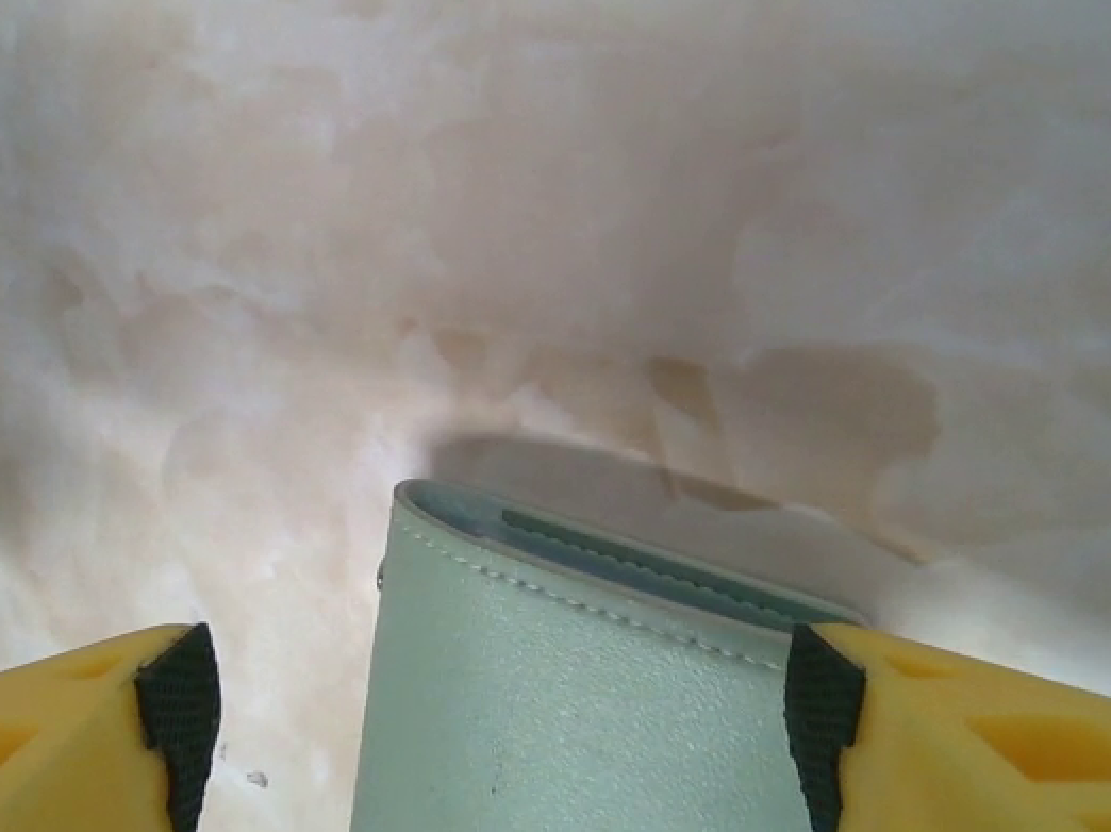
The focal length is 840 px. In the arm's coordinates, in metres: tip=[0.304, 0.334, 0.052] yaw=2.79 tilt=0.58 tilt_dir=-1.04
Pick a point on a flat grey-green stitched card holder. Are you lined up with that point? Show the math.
Flat grey-green stitched card holder: pixel (573, 692)
Where the gripper would land: (579, 594)
Error right in the image ≈ 0.000 m
Error up in the image ≈ -0.014 m
Image right, in the arm's axes = (cos(yaw), sin(yaw)) = (cos(2.79), sin(2.79)) = (-0.939, 0.344)
Image up, in the arm's axes = (-sin(yaw), cos(yaw)) = (-0.344, -0.939)
Move = error right × image right + error up × image up = 0.000 × (-0.939, 0.344) + (-0.014) × (-0.344, -0.939) = (0.005, 0.013) m
Goal = tip + move = (0.304, 0.334) + (0.005, 0.013) = (0.309, 0.347) m
Length of the move = √(0.005² + 0.013²) = 0.014 m
Lined up (within 0.02 m)? 0.014 < 0.02, so yes
